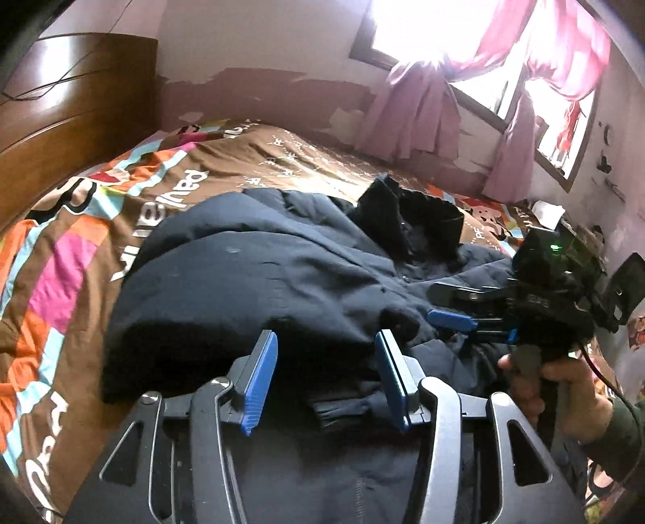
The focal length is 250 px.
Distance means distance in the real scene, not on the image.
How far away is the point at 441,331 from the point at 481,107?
1262 mm

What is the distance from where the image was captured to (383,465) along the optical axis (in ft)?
0.42

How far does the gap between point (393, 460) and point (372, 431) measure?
0.03 metres

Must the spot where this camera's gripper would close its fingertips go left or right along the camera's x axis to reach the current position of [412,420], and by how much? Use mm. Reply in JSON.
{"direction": "right", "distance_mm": 27}

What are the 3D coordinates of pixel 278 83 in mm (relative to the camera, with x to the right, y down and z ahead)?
(-191, -784, 799)

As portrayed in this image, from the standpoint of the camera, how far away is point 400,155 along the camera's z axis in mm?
917

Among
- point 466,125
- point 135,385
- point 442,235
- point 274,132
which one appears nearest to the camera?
point 135,385

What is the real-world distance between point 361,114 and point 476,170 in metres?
0.68

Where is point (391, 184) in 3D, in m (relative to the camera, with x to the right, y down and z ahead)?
(0.111, -0.143, 0.379)

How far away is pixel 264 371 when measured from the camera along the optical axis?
8.7cm

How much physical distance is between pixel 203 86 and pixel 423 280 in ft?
3.72

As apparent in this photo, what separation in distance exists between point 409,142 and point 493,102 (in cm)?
69.3

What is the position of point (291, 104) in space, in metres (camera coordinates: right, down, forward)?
(-0.139, -0.707, 0.865)

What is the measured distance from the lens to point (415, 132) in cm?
86.1

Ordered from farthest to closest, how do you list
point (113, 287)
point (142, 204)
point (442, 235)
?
point (442, 235), point (142, 204), point (113, 287)

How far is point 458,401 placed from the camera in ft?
0.20

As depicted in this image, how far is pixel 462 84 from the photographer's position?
821 millimetres

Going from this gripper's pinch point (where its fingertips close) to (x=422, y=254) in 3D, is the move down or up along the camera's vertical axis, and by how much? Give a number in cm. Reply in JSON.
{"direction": "up", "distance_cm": 6.4}

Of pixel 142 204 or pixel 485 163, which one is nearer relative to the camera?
pixel 142 204

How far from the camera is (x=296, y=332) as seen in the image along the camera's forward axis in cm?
13.8

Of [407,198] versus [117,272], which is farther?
[407,198]

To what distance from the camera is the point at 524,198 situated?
1.07 m

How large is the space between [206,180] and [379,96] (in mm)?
776

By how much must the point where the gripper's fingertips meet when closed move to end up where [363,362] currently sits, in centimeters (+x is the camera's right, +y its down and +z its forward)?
(2.7, 2.8, 3.1)

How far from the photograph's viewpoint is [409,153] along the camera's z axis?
90.5 cm

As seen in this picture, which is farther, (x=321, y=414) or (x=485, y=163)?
(x=485, y=163)

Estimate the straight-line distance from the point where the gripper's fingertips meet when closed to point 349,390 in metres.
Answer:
0.06
